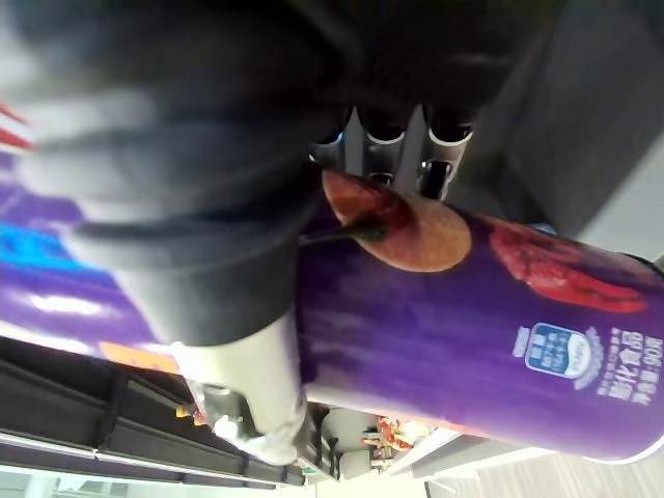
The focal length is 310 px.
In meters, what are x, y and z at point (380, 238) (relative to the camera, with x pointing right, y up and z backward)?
(0.016, 0.007, -0.091)

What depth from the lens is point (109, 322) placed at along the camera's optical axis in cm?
8.3

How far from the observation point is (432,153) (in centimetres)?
11.1

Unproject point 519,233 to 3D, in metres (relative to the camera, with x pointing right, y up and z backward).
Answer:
(0.063, 0.009, -0.101)

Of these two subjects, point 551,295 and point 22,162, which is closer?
point 22,162

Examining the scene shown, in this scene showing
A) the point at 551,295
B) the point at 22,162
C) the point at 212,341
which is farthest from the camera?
the point at 551,295

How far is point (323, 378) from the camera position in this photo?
3.58 inches

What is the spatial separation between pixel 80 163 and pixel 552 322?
0.111 metres

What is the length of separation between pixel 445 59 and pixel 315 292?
0.214ft

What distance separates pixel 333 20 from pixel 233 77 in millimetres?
19

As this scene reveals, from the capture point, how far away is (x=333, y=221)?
3.57 inches

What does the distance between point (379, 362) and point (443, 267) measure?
0.107 feet

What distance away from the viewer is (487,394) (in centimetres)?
8.7

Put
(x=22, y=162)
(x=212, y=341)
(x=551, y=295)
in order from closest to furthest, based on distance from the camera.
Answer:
(x=22, y=162) < (x=212, y=341) < (x=551, y=295)

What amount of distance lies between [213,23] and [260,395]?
0.075 metres

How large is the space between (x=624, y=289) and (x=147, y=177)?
0.406ft

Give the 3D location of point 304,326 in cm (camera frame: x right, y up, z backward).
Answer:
(-0.5, -1.8, -8.8)

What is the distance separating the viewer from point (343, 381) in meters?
0.091

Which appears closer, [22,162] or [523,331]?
[22,162]

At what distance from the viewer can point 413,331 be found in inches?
3.42

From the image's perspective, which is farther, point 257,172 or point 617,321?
point 617,321

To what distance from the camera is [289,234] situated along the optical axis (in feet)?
0.202

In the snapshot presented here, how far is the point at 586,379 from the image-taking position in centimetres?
8.4
